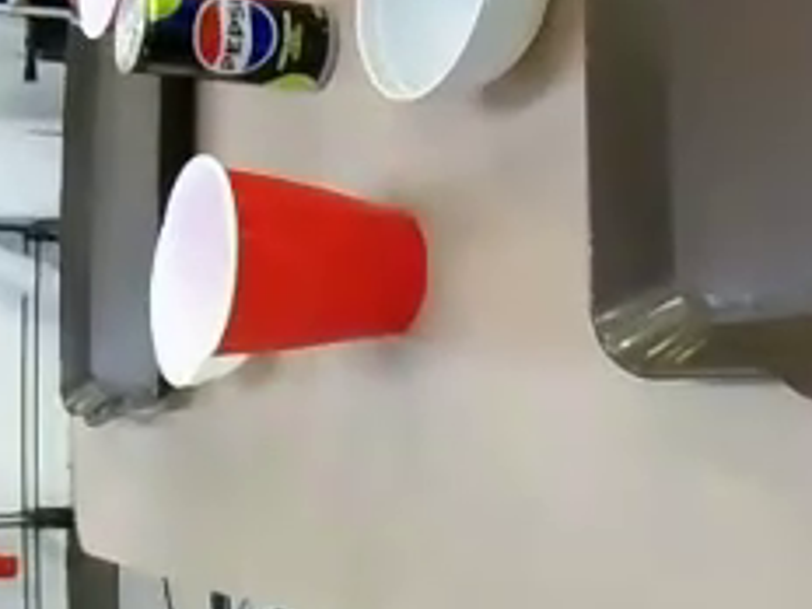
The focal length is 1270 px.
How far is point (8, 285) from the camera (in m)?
3.86
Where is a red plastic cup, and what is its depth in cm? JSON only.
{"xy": [267, 260], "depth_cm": 54.4}
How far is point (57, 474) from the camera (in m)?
4.05
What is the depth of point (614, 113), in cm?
44.5
